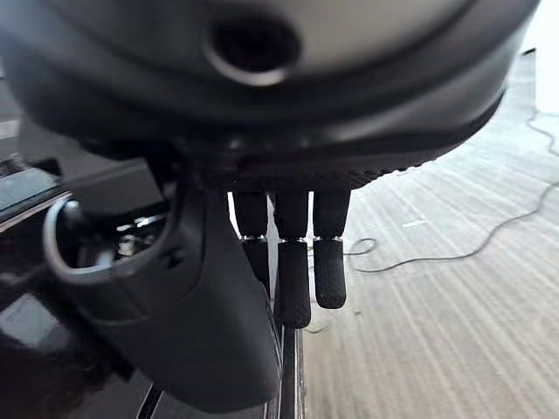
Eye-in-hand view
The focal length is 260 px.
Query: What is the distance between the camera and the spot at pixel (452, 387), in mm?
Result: Close to 176 mm.
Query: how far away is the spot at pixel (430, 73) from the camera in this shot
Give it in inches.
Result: Depth: 1.9 in.
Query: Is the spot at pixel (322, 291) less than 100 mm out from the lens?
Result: no
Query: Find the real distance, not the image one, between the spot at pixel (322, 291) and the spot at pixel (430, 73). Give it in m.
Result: About 0.101 m apart.
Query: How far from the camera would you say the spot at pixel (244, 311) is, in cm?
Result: Its depth is about 7.0 cm.
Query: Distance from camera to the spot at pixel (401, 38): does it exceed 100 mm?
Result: no
